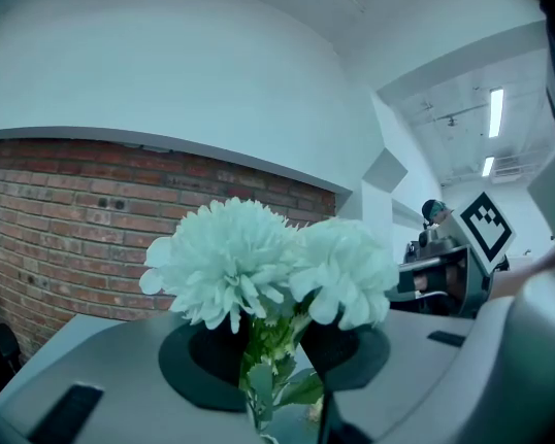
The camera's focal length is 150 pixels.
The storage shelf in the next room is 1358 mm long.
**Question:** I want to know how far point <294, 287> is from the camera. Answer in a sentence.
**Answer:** Point <294, 287> is at a depth of 71mm.

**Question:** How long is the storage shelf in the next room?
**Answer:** The storage shelf in the next room is 1358 mm long.

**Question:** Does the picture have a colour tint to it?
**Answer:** Yes, a cool bluish-green tint.

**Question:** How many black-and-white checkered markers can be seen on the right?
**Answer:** There is one black-and-white checkered marker on the right.

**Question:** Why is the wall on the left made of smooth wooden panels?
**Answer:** The wall on the left is actually made of brick, not wooden panels.

